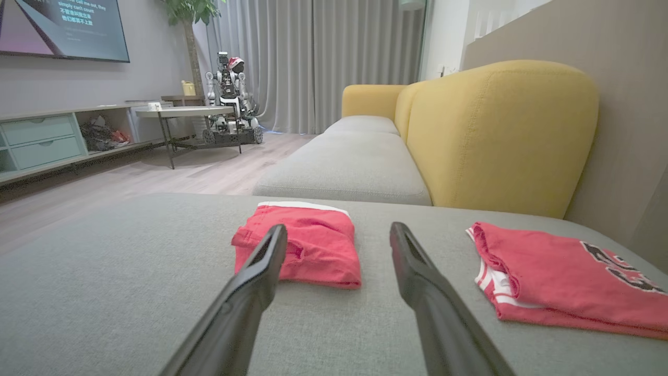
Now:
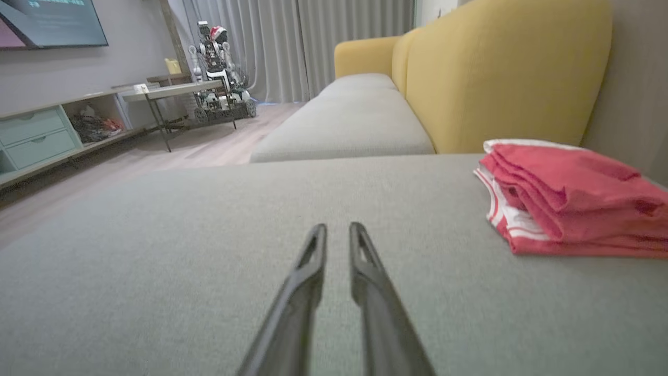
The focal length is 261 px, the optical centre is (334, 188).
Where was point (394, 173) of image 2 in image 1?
[391, 223]
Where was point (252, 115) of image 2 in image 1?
[258, 141]
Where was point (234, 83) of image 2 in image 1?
[245, 110]
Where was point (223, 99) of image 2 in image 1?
[232, 124]
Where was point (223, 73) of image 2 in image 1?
[236, 100]
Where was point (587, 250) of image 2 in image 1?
[568, 323]
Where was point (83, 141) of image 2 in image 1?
[89, 149]
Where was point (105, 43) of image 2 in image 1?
[127, 60]
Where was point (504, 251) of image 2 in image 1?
[490, 316]
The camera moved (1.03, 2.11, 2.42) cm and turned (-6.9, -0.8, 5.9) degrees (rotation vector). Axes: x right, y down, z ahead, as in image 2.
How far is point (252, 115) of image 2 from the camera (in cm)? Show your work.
Same point in image 1: (258, 141)
Lens distortion: small
With the camera's turn undone = (258, 141) rotated by (6.9, 0.8, -5.9) degrees = (254, 116)
Parallax in x = 254 − 252 = 2 px, too small to triangulate
Estimated depth ≈ 315.0 cm
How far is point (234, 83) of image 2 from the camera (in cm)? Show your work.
Same point in image 1: (245, 110)
Lens distortion: small
With the camera's turn undone = (245, 110) rotated by (6.9, 0.8, -5.9) degrees = (236, 85)
Parallax in x = 236 − 234 = 2 px, too small to triangulate
Estimated depth ≈ 302.1 cm
